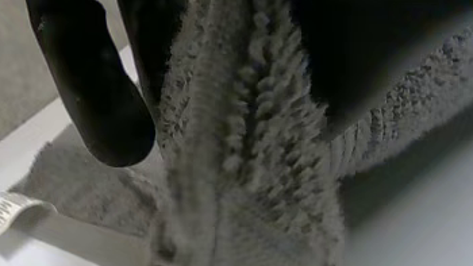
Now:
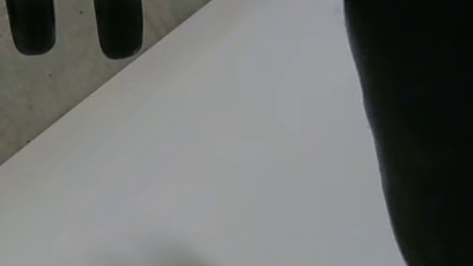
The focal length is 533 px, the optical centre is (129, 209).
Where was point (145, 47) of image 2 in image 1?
hidden
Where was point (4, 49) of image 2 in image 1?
[1, 28]
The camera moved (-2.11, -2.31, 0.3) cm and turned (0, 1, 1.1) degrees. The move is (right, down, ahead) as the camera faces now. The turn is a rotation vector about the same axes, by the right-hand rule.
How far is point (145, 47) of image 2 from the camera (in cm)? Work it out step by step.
Same point in image 1: hidden, so can't triangulate
Depth ≈ 69.4 cm
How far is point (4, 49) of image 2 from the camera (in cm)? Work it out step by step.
Same point in image 1: (1, 28)
Lens distortion: small
Without the rotation = (1, 28) rotated by (0, -1, -1.1) degrees = (-12, 30)
Parallax in y = 30 - 49 = -19 px
Pixels from centre = 30 - 209 = -179 px
Depth = (focal length * move down - pixels from centre * move ahead) / parallax = (533 * (-2.31) - (-179) * 0.3) / (-19) = (-1231.23 - (-53.7)) / (-19) = -1177.53 / (-19) = 62.0 cm
